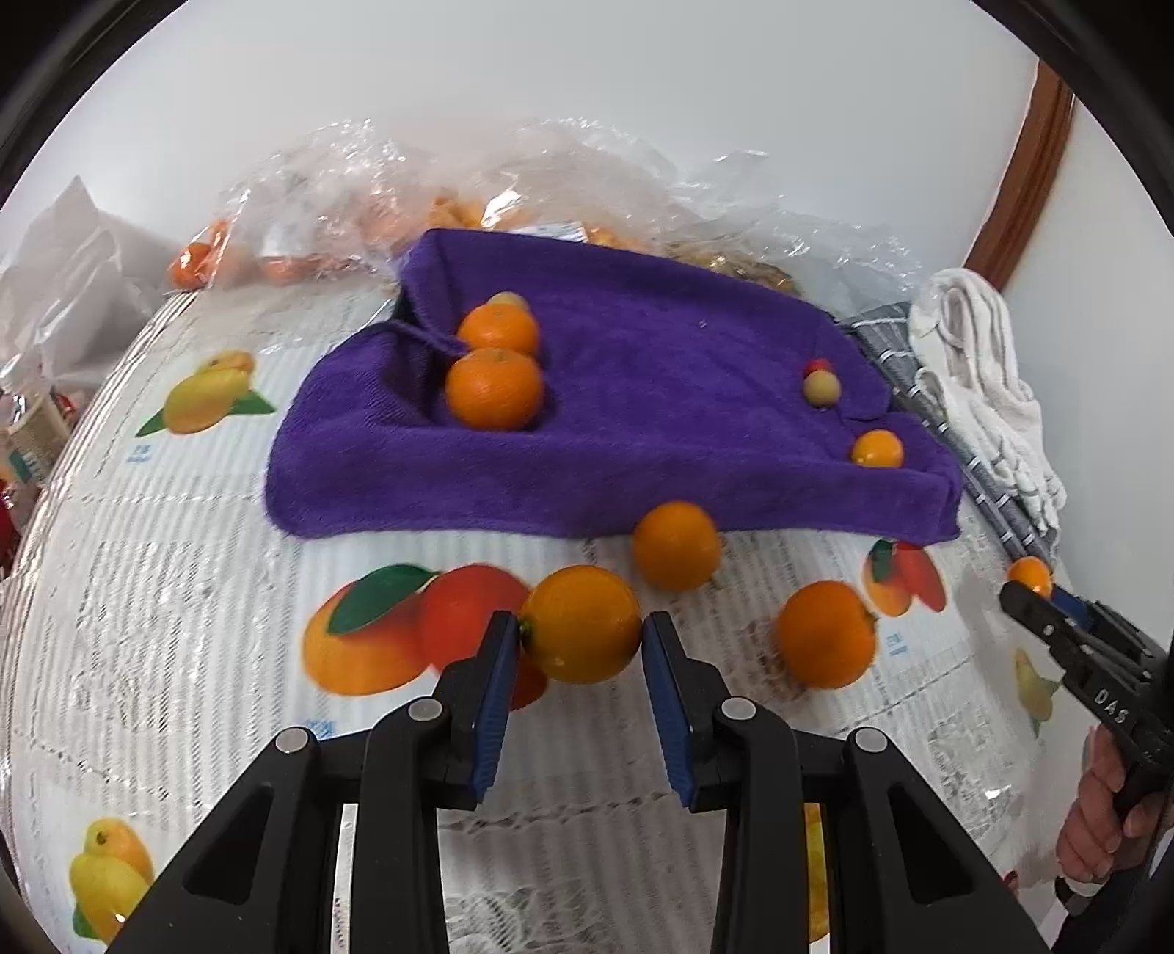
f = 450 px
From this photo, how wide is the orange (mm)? About 30 mm.
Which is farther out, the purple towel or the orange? The purple towel.
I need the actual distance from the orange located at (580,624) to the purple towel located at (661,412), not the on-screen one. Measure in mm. About 145 mm.
